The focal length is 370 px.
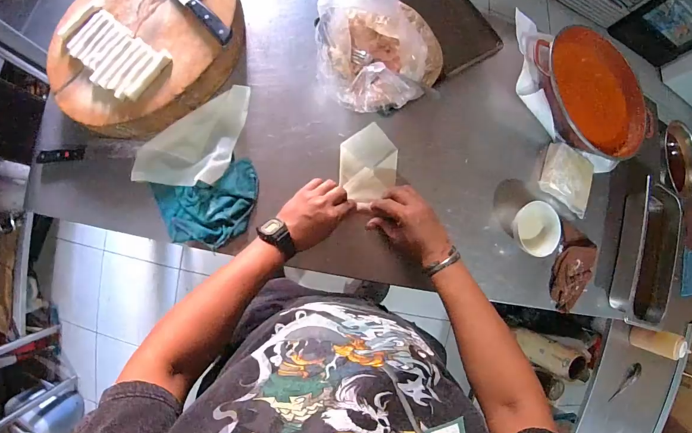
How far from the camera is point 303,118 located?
611 millimetres

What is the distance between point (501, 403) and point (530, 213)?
334 millimetres

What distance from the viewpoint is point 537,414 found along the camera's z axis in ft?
1.173

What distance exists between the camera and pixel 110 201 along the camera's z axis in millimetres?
569

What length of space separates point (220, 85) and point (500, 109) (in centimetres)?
52.0

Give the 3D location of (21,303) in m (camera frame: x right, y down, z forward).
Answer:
(-1.229, 0.306, 0.950)

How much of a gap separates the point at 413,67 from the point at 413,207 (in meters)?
0.236

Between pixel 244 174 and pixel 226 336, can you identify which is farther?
pixel 244 174

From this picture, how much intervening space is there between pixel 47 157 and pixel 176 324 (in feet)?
1.635

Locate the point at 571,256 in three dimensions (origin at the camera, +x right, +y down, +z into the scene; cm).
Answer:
(44.2, 6.9, 61.6)

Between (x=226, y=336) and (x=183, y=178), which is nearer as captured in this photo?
(x=226, y=336)

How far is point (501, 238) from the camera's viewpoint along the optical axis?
63.5 centimetres

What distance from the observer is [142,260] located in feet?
4.187

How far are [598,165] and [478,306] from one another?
0.459 m

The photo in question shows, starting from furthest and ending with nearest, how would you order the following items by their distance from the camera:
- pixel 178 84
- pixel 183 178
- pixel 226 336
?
pixel 183 178, pixel 178 84, pixel 226 336

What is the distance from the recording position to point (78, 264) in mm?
1252

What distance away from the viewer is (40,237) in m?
1.192

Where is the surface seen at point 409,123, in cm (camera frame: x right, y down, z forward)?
(11.1, -16.3, 62.3)

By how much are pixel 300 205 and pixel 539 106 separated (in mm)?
471

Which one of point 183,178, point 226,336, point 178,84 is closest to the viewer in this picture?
point 226,336

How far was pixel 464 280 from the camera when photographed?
496 millimetres

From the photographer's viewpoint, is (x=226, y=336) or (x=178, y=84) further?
(x=178, y=84)

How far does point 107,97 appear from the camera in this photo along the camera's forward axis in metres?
0.503
